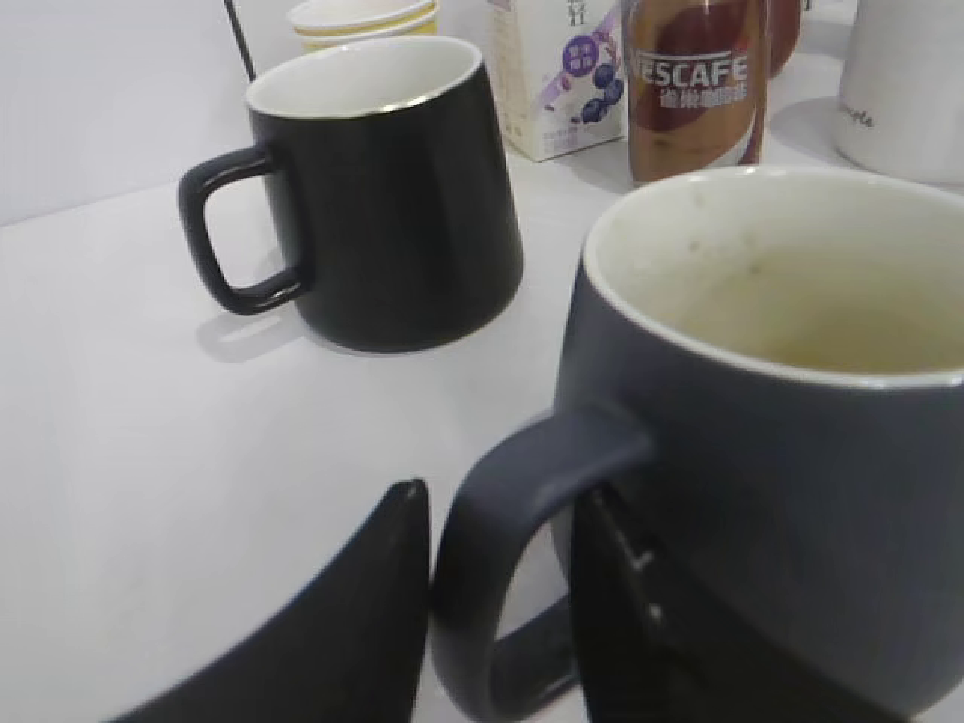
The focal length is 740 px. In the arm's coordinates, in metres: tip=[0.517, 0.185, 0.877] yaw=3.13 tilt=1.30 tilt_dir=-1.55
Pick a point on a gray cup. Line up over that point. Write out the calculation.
Gray cup: pixel (761, 369)
Spot straight below the gripper: (496, 530)
Gap right in the picture ≈ 0.039 m
Gap up in the picture ≈ 0.000 m
Picture right, in the arm's axes = (cos(yaw), sin(yaw)) = (cos(3.13), sin(3.13)) = (-1.000, 0.012)
Picture up, in the arm's axes = (-sin(yaw), cos(yaw)) = (-0.012, -1.000)
Move = gap right × picture right + gap up × picture up = 0.039 × (-1.000, 0.012) + 0.000 × (-0.012, -1.000) = (-0.039, 0.000) m
New position = tip + move = (0.517, 0.185) + (-0.039, 0.000) = (0.478, 0.185) m
Distance to move = √((-0.039)² + 0.000²) = 0.039 m
Lined up before moving (within 0.02 m)? 0.039 ≥ 0.02, so no
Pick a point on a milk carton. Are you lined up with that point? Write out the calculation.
Milk carton: pixel (558, 53)
Spot straight below the gripper: (496, 530)
Gap right in the picture ≈ 0.030 m
Gap up in the picture ≈ 0.291 m
Picture right, in the arm's axes = (cos(yaw), sin(yaw)) = (cos(3.13), sin(3.13)) = (-1.000, 0.012)
Picture up, in the arm's axes = (-sin(yaw), cos(yaw)) = (-0.012, -1.000)
Move = gap right × picture right + gap up × picture up = 0.030 × (-1.000, 0.012) + 0.291 × (-0.012, -1.000) = (-0.033, -0.291) m
New position = tip + move = (0.517, 0.185) + (-0.033, -0.291) = (0.484, -0.106) m
Distance to move = √((-0.033)² + (-0.291)²) = 0.293 m
Lined up (within 0.02 m)? 0.293 ≥ 0.02, so no
